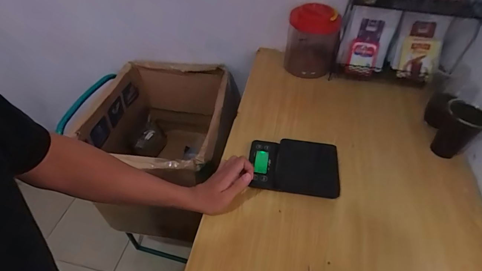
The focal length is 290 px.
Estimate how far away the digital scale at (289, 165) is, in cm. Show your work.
Opposite edges: (249, 159), (339, 171)
Real span ~ 19.7 cm
Span in pixels = sqrt((339 - 249)**2 + (171 - 159)**2) = 91 px
Depth = focal length * real span / span in pixels = 290 * 19.7 / 91 = 62.8 cm
